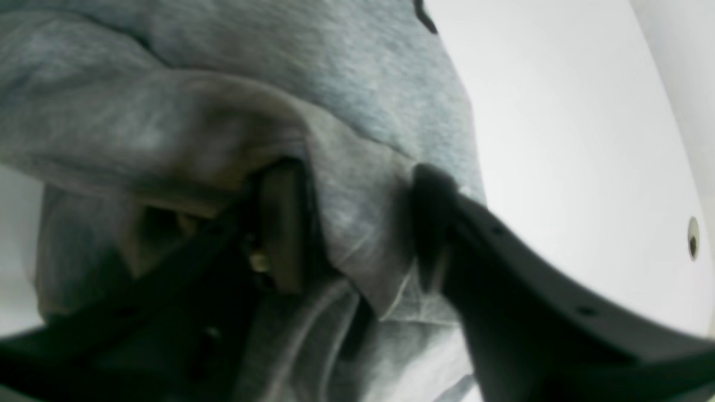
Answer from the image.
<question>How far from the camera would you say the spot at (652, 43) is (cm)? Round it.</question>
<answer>Somewhere near 43 cm.</answer>
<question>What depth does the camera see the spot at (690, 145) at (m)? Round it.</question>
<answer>About 0.47 m.</answer>
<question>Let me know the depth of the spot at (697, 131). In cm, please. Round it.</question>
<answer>47 cm.</answer>
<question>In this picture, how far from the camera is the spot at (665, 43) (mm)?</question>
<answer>The spot at (665, 43) sits about 425 mm away.</answer>
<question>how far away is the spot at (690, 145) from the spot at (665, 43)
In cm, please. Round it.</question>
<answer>My estimate is 17 cm.</answer>
